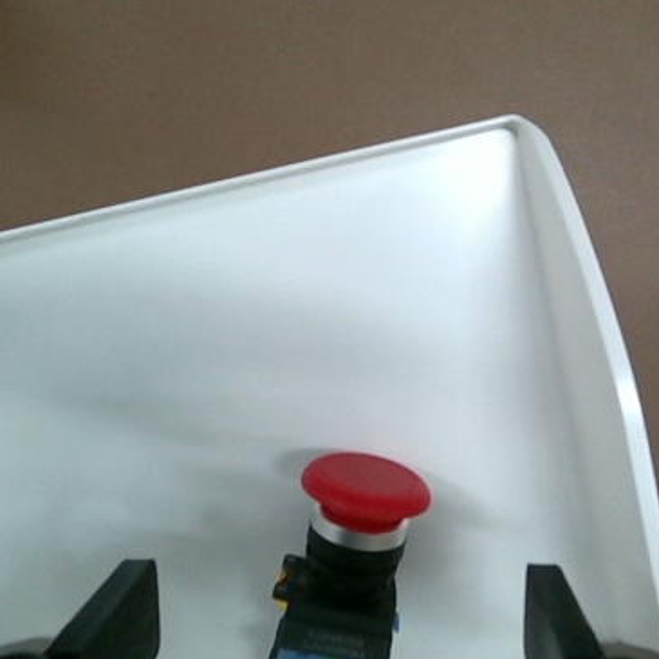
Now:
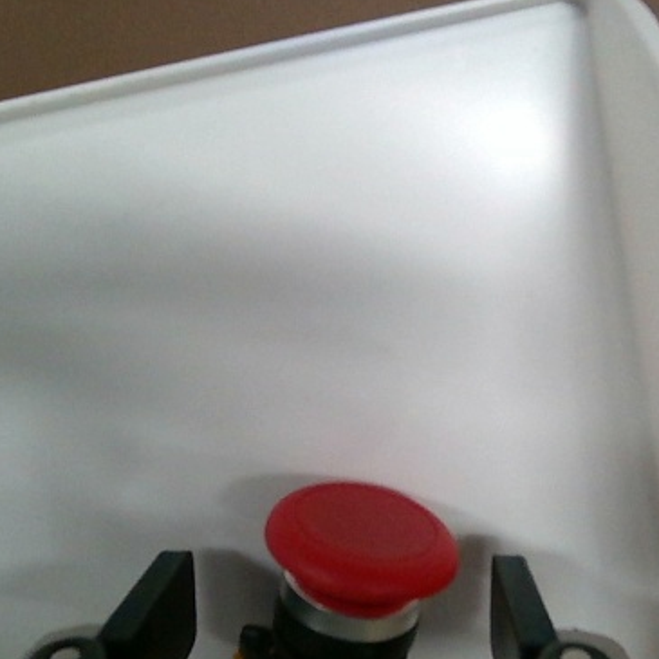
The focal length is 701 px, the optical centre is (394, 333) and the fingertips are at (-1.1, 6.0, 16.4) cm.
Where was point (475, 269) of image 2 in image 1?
[445, 315]
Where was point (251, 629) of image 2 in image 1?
[291, 557]
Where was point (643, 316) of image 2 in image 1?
[562, 344]
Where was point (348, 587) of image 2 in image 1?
[357, 512]
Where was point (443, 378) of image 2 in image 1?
[424, 389]
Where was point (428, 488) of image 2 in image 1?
[412, 458]
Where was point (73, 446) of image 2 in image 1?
[170, 433]
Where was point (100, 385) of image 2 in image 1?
[181, 396]
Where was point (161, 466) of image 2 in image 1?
[228, 445]
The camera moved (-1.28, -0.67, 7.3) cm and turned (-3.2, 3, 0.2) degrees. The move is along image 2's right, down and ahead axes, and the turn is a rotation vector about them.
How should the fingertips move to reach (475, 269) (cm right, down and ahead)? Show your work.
Match in image 1: (445, 315)
Lens distortion: small
With the camera's turn undone = (445, 315) rotated by (3.2, -3, -0.2) degrees = (408, 276)
Shift in x = 408 - 475 = -67 px
Pixels from centre = 408 - 394 = 14 px
Depth = (focal length * move right - pixels from centre * move ahead) / shift = (701 * (-1.28) - 14 * 7.3) / (-67) = (-897.28 - 102.2) / (-67) = -999.48 / (-67) = 14.9 cm
Right of the camera = (x - centre x) * depth / focal length = (475 - 394) * 14.9 / 701 = 1.7 cm
Down from the camera = (y - centre y) * depth / focal length = (269 - 333) * 14.9 / 701 = -1.4 cm
Offset = (right, down, depth) - fingertips = (1.7, -1.4, 14.9) - (-1.1, 6.0, 16.4) = (2.8, -7.4, -1.5) cm
Between the fingers? no
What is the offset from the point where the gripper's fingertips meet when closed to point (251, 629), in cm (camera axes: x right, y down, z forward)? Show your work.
Match in image 1: (291, 557)
Lens distortion: small
With the camera's turn undone = (291, 557) rotated by (3.2, -3, -0.2) degrees = (256, 517)
Shift in y = 517 - 629 = -112 px
Pixels from centre = 517 - 333 = 184 px
Depth = (focal length * move down - pixels from centre * move ahead) / shift = (701 * (-0.67) - 184 * 7.3) / (-112) = (-469.67 - 1343.2) / (-112) = -1812.87 / (-112) = 16.2 cm
Right of the camera = (x - centre x) * depth / focal length = (251 - 394) * 16.2 / 701 = -3.3 cm
Down from the camera = (y - centre y) * depth / focal length = (629 - 333) * 16.2 / 701 = 6.8 cm
Offset = (right, down, depth) - fingertips = (-3.3, 6.8, 16.2) - (-1.1, 6.0, 16.4) = (-2.2, 0.8, -0.2) cm
Between the fingers? maybe
